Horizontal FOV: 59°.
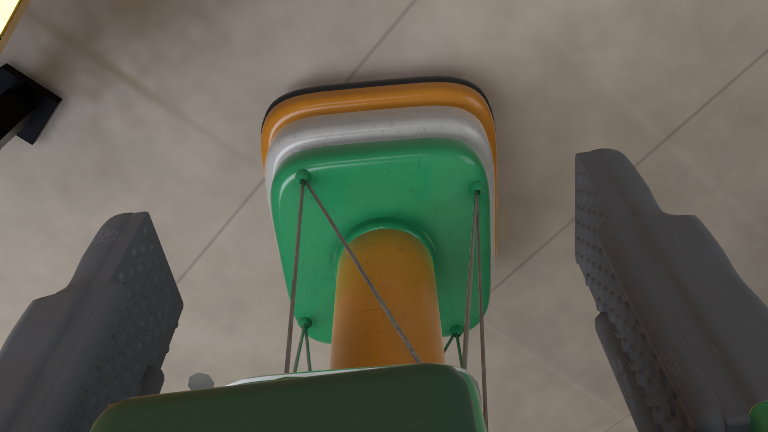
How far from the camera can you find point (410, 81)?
4.186 ft

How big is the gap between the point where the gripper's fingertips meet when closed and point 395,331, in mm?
799

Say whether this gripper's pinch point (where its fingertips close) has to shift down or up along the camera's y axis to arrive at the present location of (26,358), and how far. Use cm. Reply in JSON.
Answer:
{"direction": "down", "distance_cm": 2.0}

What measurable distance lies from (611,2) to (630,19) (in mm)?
53

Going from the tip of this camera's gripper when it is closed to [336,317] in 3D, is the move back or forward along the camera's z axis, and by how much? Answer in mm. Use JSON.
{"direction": "forward", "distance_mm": 885}

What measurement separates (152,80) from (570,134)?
864 millimetres

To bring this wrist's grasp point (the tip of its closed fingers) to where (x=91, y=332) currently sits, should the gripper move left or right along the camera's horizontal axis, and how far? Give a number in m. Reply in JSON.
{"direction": "left", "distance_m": 0.047}

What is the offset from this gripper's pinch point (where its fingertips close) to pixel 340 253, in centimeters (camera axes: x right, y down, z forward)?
(-7.2, 6.1, 103.1)

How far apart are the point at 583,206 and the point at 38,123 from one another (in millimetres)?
1455

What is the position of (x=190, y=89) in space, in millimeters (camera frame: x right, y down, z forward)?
(-390, -255, 1375)

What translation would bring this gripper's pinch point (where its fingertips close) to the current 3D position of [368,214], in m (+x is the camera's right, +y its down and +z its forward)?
(-0.023, -0.007, 1.025)

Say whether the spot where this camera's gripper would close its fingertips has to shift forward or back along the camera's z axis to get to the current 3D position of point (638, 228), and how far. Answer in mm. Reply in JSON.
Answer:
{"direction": "back", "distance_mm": 37}

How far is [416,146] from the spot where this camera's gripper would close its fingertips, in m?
0.99

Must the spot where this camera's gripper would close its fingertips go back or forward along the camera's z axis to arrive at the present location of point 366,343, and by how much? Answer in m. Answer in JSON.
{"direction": "forward", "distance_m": 0.770}

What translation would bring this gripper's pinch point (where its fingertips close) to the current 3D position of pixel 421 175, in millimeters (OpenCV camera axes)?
(67, -72, 985)

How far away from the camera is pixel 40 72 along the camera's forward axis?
4.438 ft

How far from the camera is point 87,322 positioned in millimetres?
121

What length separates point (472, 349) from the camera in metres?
1.75

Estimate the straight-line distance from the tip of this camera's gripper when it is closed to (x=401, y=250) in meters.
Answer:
0.96

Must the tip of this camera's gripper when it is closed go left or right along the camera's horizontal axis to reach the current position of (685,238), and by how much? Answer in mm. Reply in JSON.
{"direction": "right", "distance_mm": 55}
